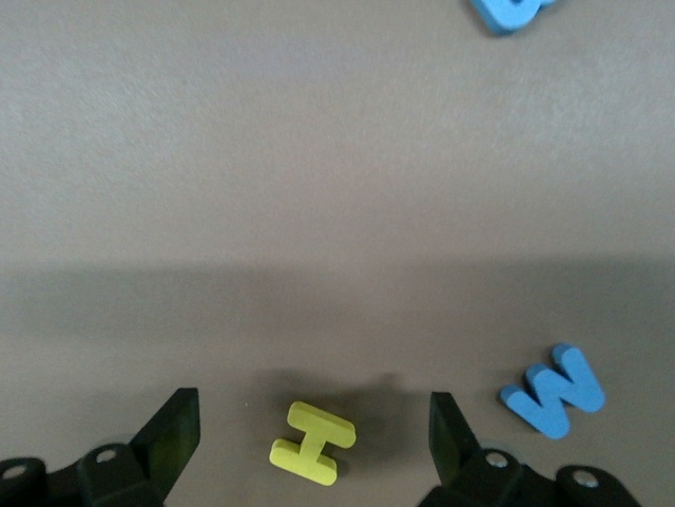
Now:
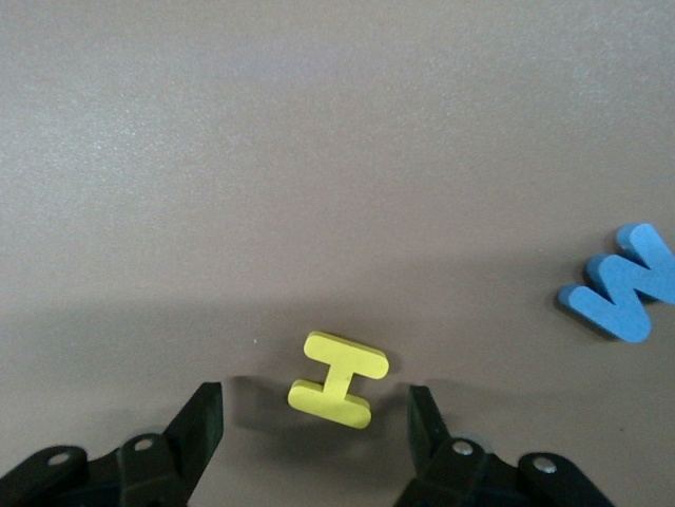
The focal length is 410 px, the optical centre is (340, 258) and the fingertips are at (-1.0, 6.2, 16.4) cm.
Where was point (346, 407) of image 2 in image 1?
[317, 468]
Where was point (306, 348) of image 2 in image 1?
[288, 418]
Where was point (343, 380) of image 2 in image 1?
[316, 447]
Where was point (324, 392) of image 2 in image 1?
[300, 455]
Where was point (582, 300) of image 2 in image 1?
[519, 401]
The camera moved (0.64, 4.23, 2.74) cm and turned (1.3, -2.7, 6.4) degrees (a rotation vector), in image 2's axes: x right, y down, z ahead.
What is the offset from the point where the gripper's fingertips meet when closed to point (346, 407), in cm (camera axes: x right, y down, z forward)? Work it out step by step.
In image 1: (317, 468)
Lens distortion: small
Corrected for the turn = (317, 468) rotated by (-1.3, 2.7, -6.4) degrees = (360, 480)
Disparity in y = 480 - 407 = 73 px
Pixels from centre = 480 - 258 = 222 px
Depth = (focal length * move down - pixels from centre * move ahead) / disparity = (410 * 4.23 - 222 * 2.74) / 73 = (1734.3 - 608.28) / 73 = 1126.02 / 73 = 15.4 cm
Right of the camera = (x - centre x) * depth / focal length = (346 - 340) * 15.4 / 410 = 0.2 cm
Down from the camera = (y - centre y) * depth / focal length = (407 - 258) * 15.4 / 410 = 5.6 cm
From the fingertips = (right, down, depth) - fingertips = (0.2, 5.6, 15.4) - (-1.0, 6.2, 16.4) = (1.2, -0.6, -1.0) cm
Would the fingertips close on that exact spot? yes
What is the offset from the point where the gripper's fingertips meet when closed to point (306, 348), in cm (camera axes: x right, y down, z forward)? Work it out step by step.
In image 1: (288, 418)
Lens distortion: small
Corrected for the turn = (288, 418) rotated by (-1.3, 2.7, -6.4) degrees = (326, 432)
Disparity in y = 432 - 348 = 84 px
Pixels from centre = 432 - 258 = 174 px
Depth = (focal length * move down - pixels from centre * move ahead) / disparity = (410 * 4.23 - 174 * 2.74) / 84 = (1734.3 - 476.76) / 84 = 1257.54 / 84 = 15.0 cm
Right of the camera = (x - centre x) * depth / focal length = (306 - 340) * 15.0 / 410 = -1.2 cm
Down from the camera = (y - centre y) * depth / focal length = (348 - 258) * 15.0 / 410 = 3.3 cm
From the fingertips = (right, down, depth) - fingertips = (-1.2, 3.3, 15.0) - (-1.0, 6.2, 16.4) = (-0.2, -2.9, -1.4) cm
Would the fingertips close on that exact spot? no
